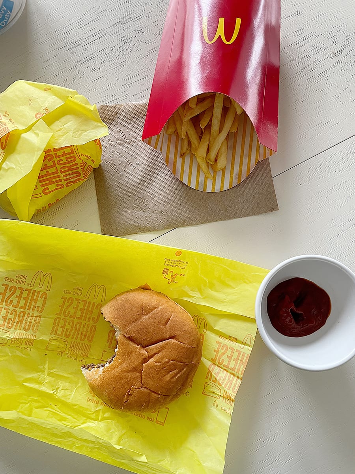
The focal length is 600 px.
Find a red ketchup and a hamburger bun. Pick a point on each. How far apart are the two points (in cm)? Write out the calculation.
Red ketchup: pixel (298, 307), depth ≈ 48.5 cm
Hamburger bun: pixel (146, 352), depth ≈ 47.3 cm
Gap across the image ≈ 12.7 cm
Depth gap = 48.5 - 47.3 = 1.2 cm
Distance = √(gap across the image² + depth gap²) = √(12.7² + 1.2²) = 12.8 cm
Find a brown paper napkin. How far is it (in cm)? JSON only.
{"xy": [158, 187], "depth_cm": 52.6}
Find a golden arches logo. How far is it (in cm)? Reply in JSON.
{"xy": [220, 31], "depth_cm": 46.2}
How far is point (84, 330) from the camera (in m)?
0.510
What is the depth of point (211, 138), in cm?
49.9
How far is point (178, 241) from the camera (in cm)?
52.3
